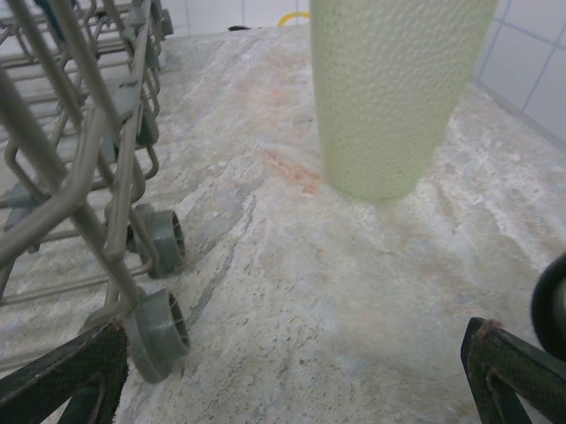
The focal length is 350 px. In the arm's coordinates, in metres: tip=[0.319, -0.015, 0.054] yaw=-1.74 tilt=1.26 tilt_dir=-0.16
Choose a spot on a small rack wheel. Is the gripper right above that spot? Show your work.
Small rack wheel: at (162, 224)
Spot straight below the gripper: (298, 398)
Offset right in the picture ≈ -0.058 m
Offset up in the picture ≈ 0.063 m
Picture right, in the arm's axes = (cos(yaw), sin(yaw)) = (cos(-1.74), sin(-1.74)) = (-0.168, -0.986)
Picture up, in the arm's axes = (-sin(yaw), cos(yaw)) = (0.986, -0.168)
Move = offset right * picture right + offset up * picture up = -0.058 * (-0.168, -0.986) + 0.063 * (0.986, -0.168) = (0.072, 0.047) m
Goal = tip + move = (0.319, -0.015) + (0.072, 0.047) = (0.391, 0.032) m
Distance to move = sqrt(0.072^2 + 0.047^2) = 0.086 m
Lined up (within 0.02 m)? 0.086 >= 0.02, so no
